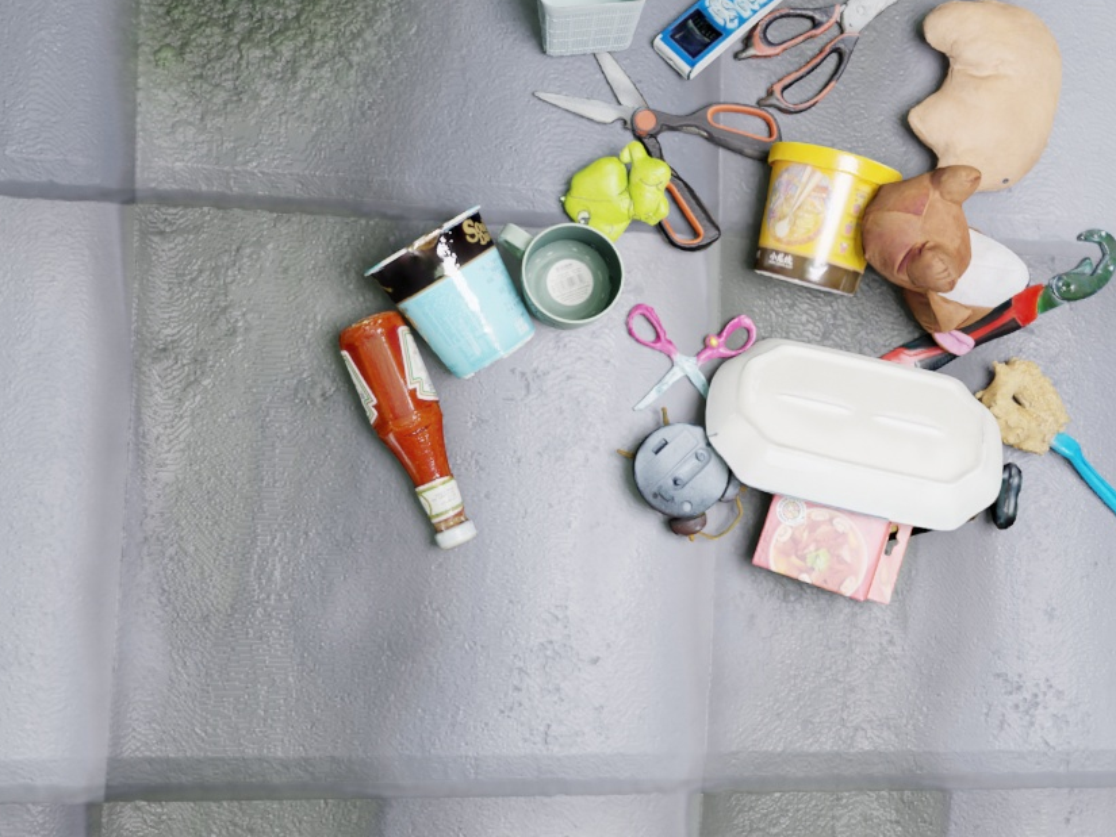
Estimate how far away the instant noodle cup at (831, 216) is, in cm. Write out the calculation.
Edges: (842, 150), (805, 287)
Real size ≈ 12.5 cm
Size in the image = √((842 − 805)² + (287 − 150)²) = 142 px
Focal length ≈ 1240 px
Distance from the camera = focal length × real size / size in the image = 1240 × 12.5 / 142 = 109.2 cm
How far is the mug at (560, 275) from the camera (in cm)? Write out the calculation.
Edges: (507, 268), (622, 268)
Real size ≈ 9.8 cm
Size in the image = 622 − 507 = 115 px
Distance from the camera = focal length × real size / size in the image = 1240 × 9.8 / 115 = 105.7 cm
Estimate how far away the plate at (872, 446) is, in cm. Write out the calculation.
Edges: (706, 396), (1003, 467)
Real size ≈ 26.4 cm
Size in the image = √((1003 − 706)² + (467 − 396)²) = 305 px
Distance from the camera = focal length × real size / size in the image = 1240 × 26.4 / 305 = 107.3 cm
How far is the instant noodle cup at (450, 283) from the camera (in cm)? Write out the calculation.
Edges: (420, 236), (494, 363)
Real size ≈ 12.3 cm
Size in the image = √((494 − 420)² + (363 − 236)²) = 147 px
Distance from the camera = focal length × real size / size in the image = 1240 × 12.3 / 147 = 103.8 cm
